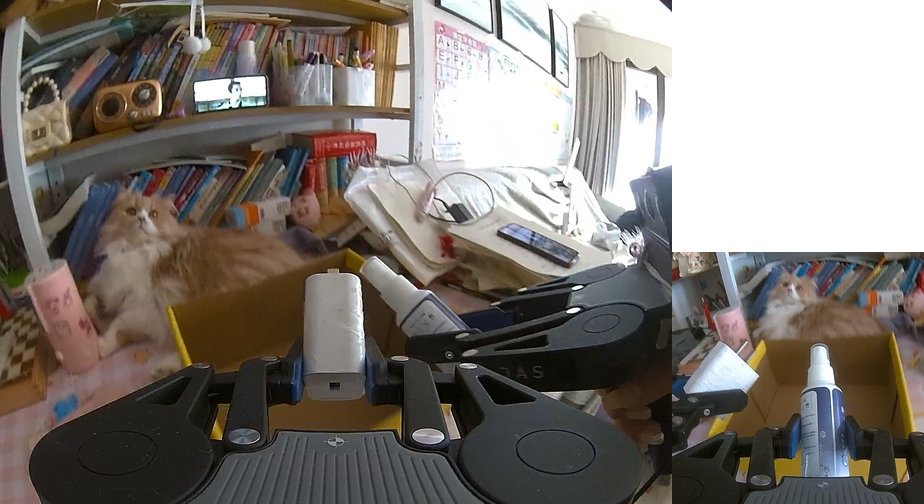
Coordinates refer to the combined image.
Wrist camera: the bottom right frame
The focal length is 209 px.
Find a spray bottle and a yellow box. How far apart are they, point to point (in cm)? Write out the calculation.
Spray bottle: at (821, 410), depth ≈ 12.8 cm
Yellow box: at (902, 385), depth ≈ 24.3 cm
Difference across the image ≈ 10.0 cm
Depth difference = 24.3 − 12.8 = 11.5 cm
Straight-line distance = √(difference across the image² + depth difference²) = √(10.0² + 11.5²) = 15.2 cm
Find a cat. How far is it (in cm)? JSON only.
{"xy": [812, 315], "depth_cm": 50.5}
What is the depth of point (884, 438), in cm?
8.5
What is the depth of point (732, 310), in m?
0.512
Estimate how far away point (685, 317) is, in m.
0.867
